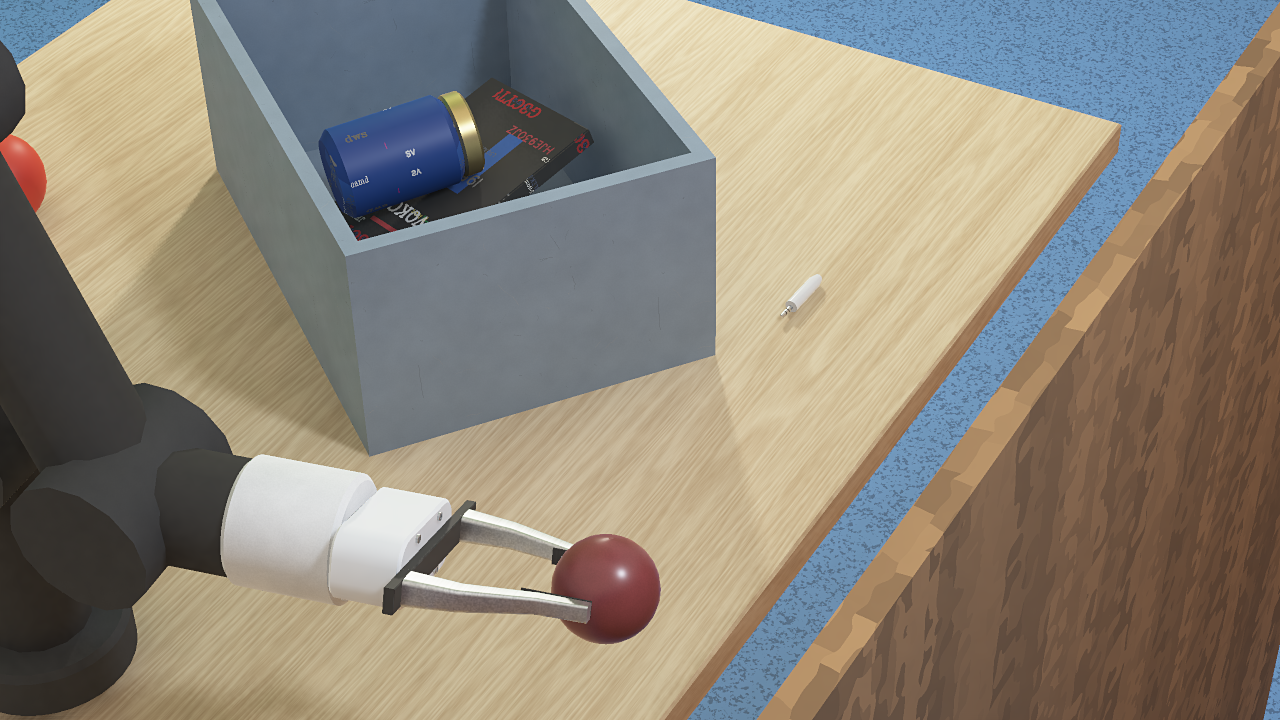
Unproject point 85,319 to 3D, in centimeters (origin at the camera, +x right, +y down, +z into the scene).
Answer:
(-29.2, -2.1, 124.6)

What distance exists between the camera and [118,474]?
1.236 m

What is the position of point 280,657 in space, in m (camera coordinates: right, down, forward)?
(-0.223, 0.184, 1.467)

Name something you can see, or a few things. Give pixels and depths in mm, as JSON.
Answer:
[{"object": "jar", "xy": [401, 153], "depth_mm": 1655}, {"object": "plug", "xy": [802, 294], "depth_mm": 1727}]

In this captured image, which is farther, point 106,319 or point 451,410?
point 106,319

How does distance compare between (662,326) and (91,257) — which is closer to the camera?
(662,326)

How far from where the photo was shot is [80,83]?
6.508 ft

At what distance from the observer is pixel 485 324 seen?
158.4 centimetres

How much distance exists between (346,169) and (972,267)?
47.1 centimetres

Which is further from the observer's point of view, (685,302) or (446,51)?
(446,51)

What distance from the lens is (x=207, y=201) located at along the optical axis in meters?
1.848

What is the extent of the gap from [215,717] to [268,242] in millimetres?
443

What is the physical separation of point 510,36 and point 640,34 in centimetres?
16.5

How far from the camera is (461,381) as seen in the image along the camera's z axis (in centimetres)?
160.5

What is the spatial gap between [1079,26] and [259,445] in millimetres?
2034

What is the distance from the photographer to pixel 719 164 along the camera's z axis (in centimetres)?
187.4

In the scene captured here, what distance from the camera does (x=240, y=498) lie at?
48.48 inches

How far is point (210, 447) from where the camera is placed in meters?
1.278
